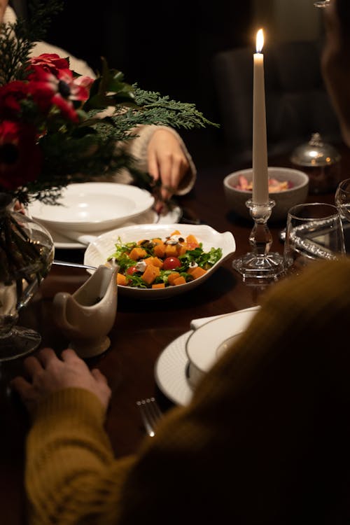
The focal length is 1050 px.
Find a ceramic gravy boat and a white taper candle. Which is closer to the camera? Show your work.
Ceramic gravy boat: at (88, 313), depth ≈ 134.6 cm
White taper candle: at (260, 129), depth ≈ 148.6 cm
Comparison: 134.6 < 148.6
Answer: ceramic gravy boat
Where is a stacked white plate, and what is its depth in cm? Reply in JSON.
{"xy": [95, 211], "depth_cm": 182.0}
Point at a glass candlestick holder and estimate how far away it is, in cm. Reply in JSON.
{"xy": [260, 248], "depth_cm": 158.3}
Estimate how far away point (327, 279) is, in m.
1.02
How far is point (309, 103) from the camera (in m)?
2.59
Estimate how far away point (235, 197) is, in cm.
173.5
